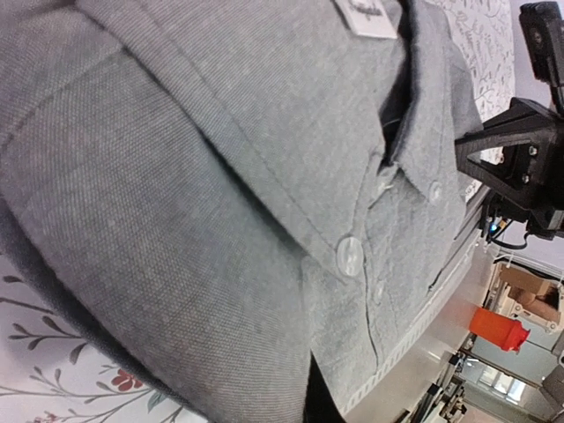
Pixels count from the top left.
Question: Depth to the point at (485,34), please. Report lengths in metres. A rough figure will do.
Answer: It's 0.28 m away.

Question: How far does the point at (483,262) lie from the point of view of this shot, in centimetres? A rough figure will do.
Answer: That's 51 cm.

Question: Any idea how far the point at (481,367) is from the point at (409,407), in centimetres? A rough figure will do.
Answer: Estimated: 427 cm.

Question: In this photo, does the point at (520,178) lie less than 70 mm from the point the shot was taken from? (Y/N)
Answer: N

